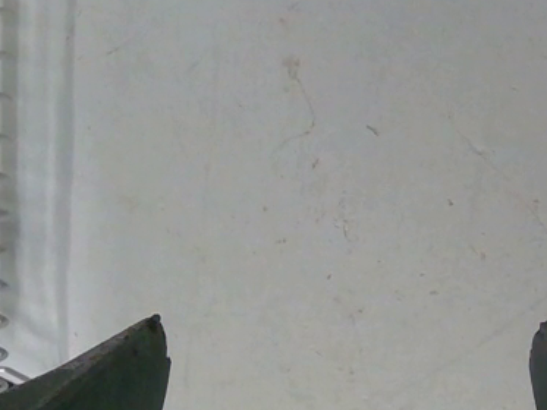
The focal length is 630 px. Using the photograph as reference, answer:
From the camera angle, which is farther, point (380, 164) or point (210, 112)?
point (210, 112)

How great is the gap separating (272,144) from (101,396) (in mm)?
256

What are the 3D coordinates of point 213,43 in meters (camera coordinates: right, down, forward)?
(-0.032, -0.089, 0.367)

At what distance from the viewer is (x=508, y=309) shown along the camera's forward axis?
0.981 feet

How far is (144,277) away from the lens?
42.0cm

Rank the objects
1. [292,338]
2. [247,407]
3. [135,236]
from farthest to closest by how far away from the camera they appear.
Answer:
1. [135,236]
2. [247,407]
3. [292,338]

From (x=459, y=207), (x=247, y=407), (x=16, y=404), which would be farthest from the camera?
(x=247, y=407)

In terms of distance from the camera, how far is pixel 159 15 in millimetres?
383

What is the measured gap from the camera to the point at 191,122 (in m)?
0.38

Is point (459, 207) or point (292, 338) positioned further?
point (292, 338)

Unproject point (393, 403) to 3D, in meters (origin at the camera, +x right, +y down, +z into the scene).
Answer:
(0.067, 0.110, 0.339)

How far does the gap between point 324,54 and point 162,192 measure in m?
0.14

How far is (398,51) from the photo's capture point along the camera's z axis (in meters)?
0.31

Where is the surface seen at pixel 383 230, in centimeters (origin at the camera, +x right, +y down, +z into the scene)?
(5.8, 1.4, 32.8)

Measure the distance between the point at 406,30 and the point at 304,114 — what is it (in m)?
0.07

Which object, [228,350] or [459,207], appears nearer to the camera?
[459,207]

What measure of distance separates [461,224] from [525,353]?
7.2 cm

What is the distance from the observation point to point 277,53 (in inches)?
13.63

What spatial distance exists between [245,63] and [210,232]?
0.329ft

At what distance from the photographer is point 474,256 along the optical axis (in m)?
0.30

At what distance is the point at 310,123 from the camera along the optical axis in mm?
342

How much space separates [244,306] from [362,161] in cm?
11.8

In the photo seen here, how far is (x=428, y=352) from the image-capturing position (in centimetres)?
32.4
